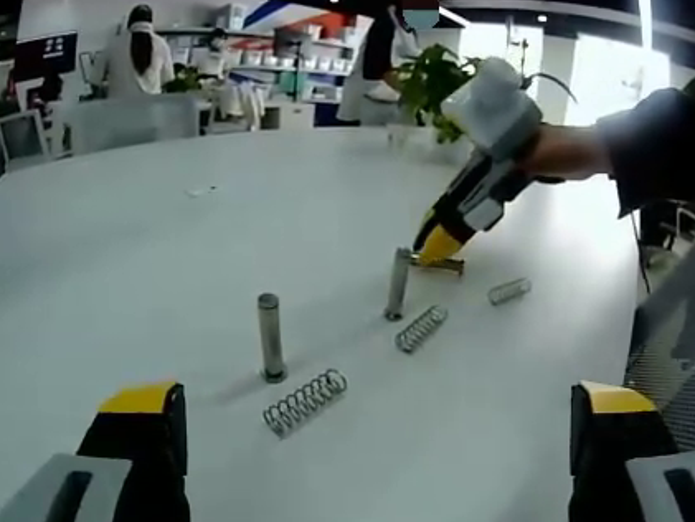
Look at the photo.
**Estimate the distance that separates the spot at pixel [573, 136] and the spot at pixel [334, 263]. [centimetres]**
I get 26.0 centimetres.

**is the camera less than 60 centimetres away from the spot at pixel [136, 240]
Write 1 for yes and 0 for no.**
1

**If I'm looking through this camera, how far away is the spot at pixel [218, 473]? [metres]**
Roughly 0.143 metres from the viewpoint.

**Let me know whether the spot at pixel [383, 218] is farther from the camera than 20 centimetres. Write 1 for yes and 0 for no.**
1

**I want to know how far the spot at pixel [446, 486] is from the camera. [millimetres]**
Looks like 149 millimetres.

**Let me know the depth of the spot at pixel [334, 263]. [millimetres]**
Approximately 352 millimetres.

